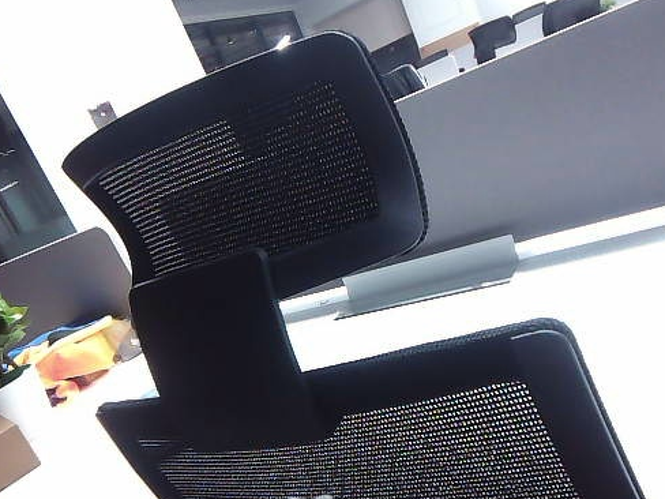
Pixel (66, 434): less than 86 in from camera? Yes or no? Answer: Yes.
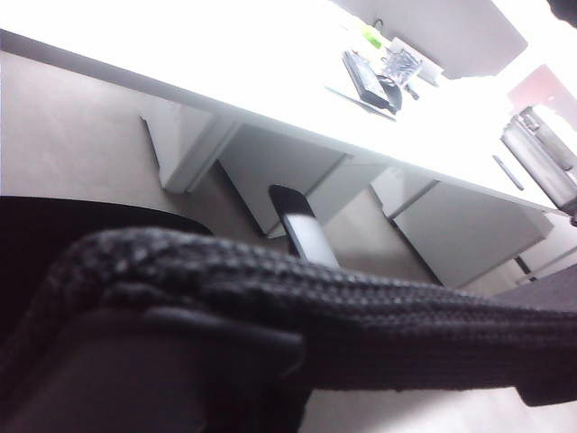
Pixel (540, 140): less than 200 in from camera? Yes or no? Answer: Yes.
